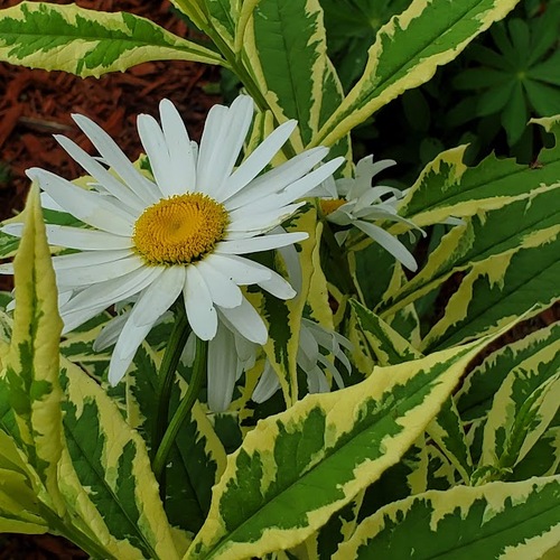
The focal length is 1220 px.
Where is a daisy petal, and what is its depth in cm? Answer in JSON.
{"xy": [143, 319], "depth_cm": 28.7}
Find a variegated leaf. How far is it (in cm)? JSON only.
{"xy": [289, 311], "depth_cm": 31.0}
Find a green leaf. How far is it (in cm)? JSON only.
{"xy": [187, 445], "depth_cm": 36.0}
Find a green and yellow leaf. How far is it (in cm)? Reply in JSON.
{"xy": [36, 356], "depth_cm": 23.8}
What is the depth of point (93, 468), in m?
0.30
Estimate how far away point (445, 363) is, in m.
0.25
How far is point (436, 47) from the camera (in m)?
0.33
